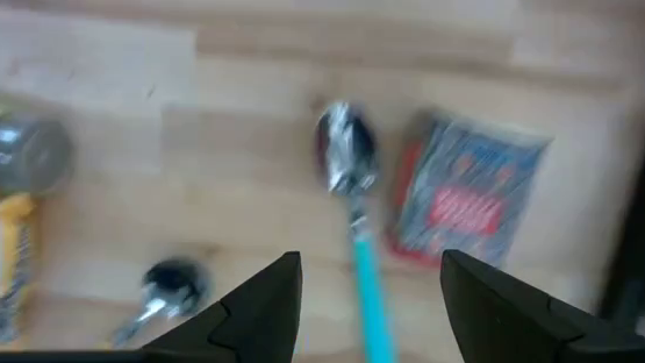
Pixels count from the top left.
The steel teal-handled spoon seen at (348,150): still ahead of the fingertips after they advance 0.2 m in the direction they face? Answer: no
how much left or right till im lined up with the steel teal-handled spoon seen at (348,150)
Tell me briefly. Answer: Probably 0.009 m to the left.
